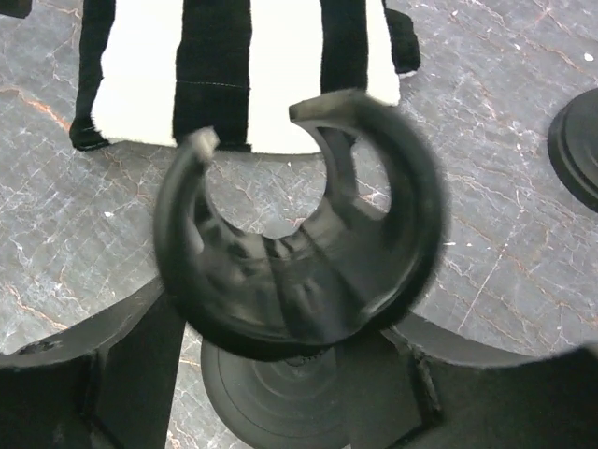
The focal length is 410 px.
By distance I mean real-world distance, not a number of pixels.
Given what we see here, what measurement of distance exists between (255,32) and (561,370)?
30.9cm

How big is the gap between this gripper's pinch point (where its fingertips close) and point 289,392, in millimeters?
108

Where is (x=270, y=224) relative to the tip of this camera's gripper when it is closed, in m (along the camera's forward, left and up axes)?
(0.132, 0.004, 0.018)

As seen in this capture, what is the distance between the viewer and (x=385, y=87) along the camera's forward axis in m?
0.287

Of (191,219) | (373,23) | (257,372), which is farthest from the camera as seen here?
(373,23)

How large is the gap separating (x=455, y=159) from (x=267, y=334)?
27.0 centimetres

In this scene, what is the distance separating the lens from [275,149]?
28.9cm

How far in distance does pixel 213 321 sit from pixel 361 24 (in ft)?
0.898

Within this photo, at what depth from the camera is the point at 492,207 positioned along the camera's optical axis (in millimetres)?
295

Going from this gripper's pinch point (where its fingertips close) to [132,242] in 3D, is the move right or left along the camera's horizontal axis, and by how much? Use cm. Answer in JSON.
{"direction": "left", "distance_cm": 10.0}

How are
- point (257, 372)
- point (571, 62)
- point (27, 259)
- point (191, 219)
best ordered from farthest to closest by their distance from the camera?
point (571, 62) → point (27, 259) → point (257, 372) → point (191, 219)

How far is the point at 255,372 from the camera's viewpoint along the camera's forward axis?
0.228 metres

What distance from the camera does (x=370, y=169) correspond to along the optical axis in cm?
30.1

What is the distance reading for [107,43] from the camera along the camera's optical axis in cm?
29.5

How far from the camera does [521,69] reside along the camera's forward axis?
1.126ft

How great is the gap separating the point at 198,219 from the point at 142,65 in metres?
0.257

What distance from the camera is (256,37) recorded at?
29.8 centimetres

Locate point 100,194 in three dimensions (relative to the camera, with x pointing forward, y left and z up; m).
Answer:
(0.283, 0.146, 0.022)

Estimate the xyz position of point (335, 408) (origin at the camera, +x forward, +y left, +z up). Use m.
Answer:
(0.225, -0.020, -0.101)

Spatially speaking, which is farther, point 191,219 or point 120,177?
point 120,177

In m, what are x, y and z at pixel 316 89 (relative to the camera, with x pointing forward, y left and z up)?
(0.283, -0.011, 0.094)

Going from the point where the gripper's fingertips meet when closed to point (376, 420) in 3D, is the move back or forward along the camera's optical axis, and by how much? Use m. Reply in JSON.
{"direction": "back", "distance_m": 0.058}

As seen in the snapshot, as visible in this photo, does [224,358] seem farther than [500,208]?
No

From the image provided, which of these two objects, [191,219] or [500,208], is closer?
[191,219]

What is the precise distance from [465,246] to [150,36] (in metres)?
0.276

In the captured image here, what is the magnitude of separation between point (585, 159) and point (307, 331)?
0.981 ft

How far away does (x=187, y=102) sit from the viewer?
281mm
